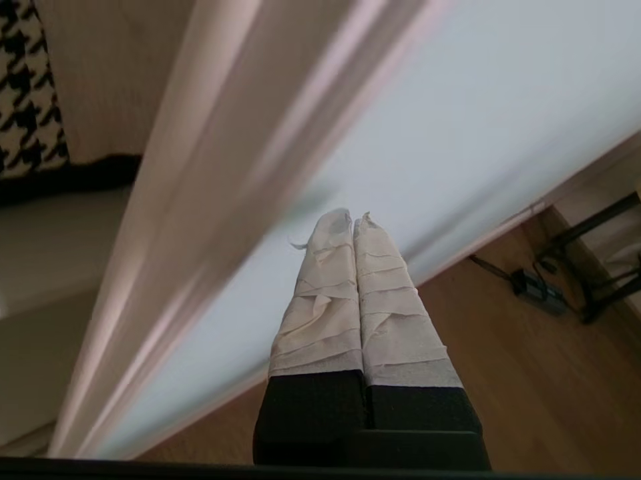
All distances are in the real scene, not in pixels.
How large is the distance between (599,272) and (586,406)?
59.7cm

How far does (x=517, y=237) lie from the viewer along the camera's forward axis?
178.1 centimetres

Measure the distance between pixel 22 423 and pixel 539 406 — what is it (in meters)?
1.386

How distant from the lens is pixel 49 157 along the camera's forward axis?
1.056ft

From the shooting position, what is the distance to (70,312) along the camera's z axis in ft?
2.488

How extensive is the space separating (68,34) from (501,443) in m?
1.365

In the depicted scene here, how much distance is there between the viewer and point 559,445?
4.365 feet

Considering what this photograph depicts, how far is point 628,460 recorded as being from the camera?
1.434m

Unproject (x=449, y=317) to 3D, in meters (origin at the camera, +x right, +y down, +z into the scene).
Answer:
(0.419, 0.254, 1.431)

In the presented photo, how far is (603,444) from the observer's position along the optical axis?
1.415 metres

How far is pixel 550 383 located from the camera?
4.762ft

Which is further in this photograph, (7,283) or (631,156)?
(631,156)

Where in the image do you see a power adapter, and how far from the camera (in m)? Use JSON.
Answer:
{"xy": [535, 291], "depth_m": 1.555}

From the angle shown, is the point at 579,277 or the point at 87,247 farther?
the point at 579,277

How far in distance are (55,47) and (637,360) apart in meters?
2.116

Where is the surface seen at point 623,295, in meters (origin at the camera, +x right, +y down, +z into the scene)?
(1.140, 0.210, 1.652)

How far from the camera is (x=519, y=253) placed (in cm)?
173.0

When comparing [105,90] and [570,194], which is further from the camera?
[570,194]
